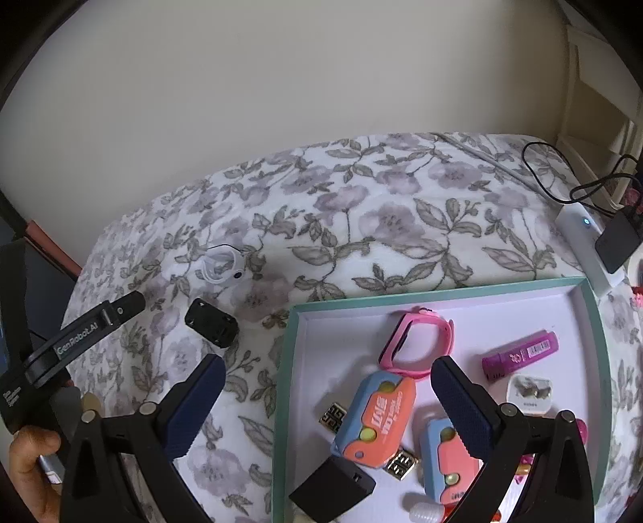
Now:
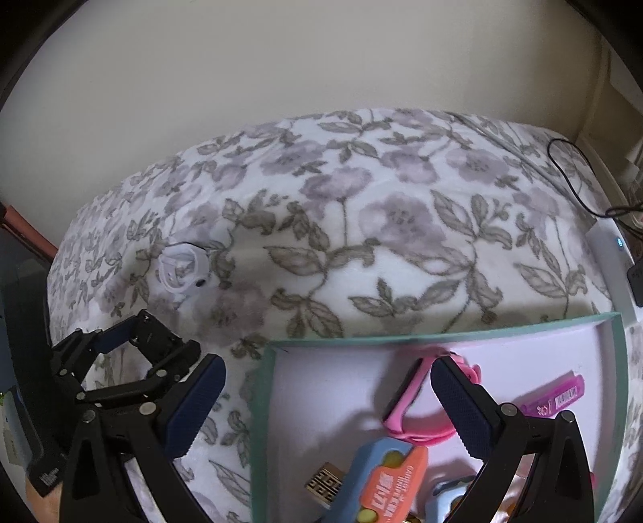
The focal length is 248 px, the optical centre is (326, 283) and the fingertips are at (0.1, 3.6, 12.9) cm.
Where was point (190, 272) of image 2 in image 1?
[228, 268]
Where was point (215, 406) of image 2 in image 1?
[247, 368]
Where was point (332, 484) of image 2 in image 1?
[340, 417]
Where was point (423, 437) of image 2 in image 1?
[410, 373]
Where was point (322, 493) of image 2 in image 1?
[332, 427]
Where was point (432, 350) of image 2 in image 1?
[415, 309]
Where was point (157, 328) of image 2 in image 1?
[212, 311]
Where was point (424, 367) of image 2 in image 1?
[407, 319]
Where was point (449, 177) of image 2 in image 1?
[429, 187]
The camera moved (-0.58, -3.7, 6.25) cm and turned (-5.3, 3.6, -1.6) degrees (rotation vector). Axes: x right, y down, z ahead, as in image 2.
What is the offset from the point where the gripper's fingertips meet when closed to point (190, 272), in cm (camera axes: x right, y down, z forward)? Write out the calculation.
In image 1: (228, 268)
Lens distortion: large, but it mostly cancels out here
Corrected for the turn = (228, 268) rotated by (5.3, -3.6, 1.6) degrees = (209, 241)
Shift in y = 241 - 272 = -31 px
Pixels from centre = 241 - 283 = -42 px
Depth = (focal length · move down - pixels from centre · move ahead) / shift = (248 · (-3.7) - (-42) · 6.25) / (-31) = (-917.6 - (-262.5)) / (-31) = -655.1 / (-31) = 21.1 cm
Right of the camera ≈ -12.9 cm
Down from the camera ≈ -1.1 cm
From the fingertips = (right, down, depth) - fingertips = (-12.9, -1.1, 21.1) - (0.1, 3.6, 12.9) = (-13.0, -4.7, 8.2) cm
Between the fingers? no
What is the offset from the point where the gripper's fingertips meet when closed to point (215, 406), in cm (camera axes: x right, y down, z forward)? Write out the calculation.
In image 1: (247, 368)
Lens distortion: too large to triangulate
Depth ≈ 16.5 cm
Right of the camera ≈ -8.8 cm
Down from the camera ≈ 9.7 cm
From the fingertips = (right, down, depth) - fingertips = (-8.8, 9.7, 16.5) - (0.1, 3.6, 12.9) = (-8.9, 6.1, 3.6) cm
Between the fingers? no
